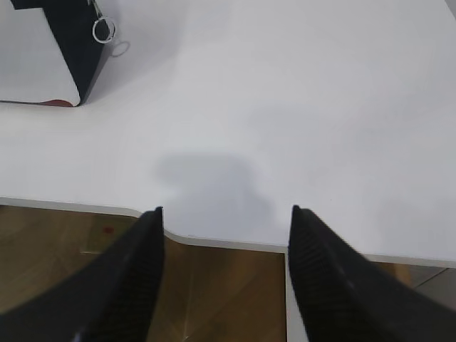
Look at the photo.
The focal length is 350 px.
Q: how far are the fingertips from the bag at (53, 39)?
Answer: 308 mm.
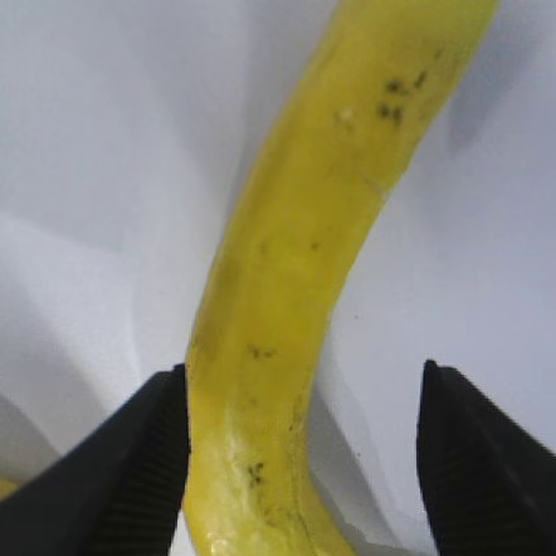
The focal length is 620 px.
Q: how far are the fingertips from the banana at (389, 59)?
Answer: 73 mm.
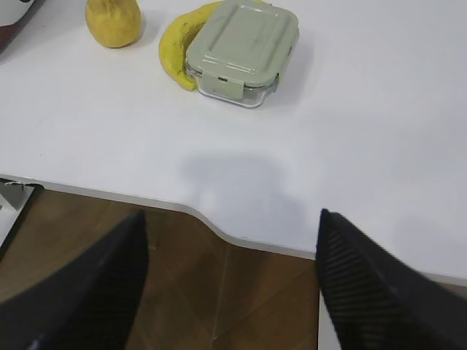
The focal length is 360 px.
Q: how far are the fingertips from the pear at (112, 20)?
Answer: 385 mm.
